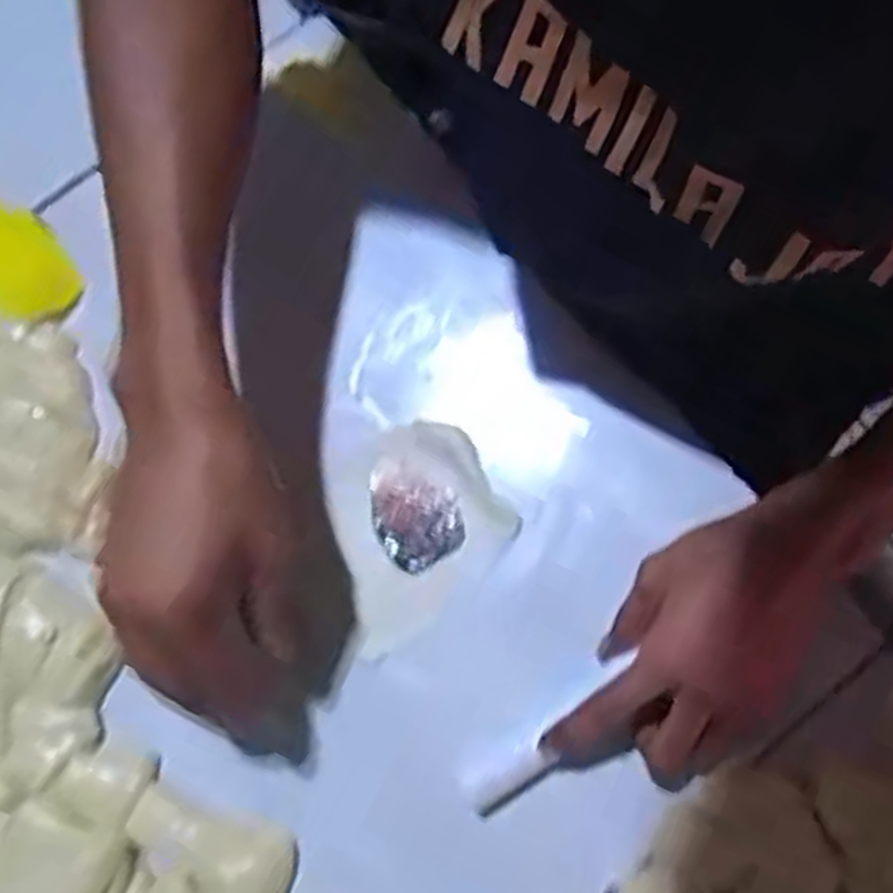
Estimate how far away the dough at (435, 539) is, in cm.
51.0
